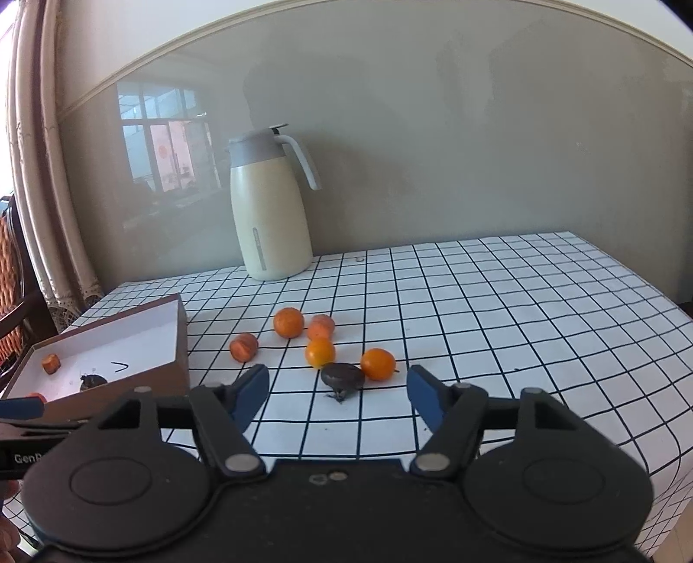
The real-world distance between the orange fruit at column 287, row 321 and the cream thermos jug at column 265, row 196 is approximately 0.240 meters.
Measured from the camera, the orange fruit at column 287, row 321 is 0.388 meters away.
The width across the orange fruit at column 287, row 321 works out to 0.038 meters.
